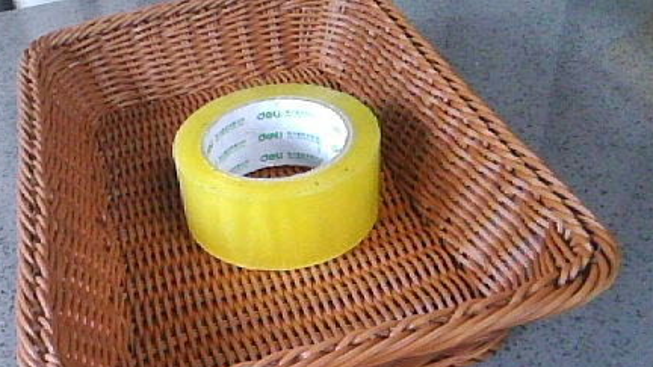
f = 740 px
Is it a mistake to try to cover the brown basket at 482,246 with a cloth cut exactly to the outline of the tape at 295,221? yes
If both were moved onto an empty tray, which would take up more of its surface, the tape at 295,221 or the brown basket at 482,246? the brown basket
Where should a robot be, right or left of the brown basket at 482,246, to pull it away from the side edge of the picture it's nearest? left
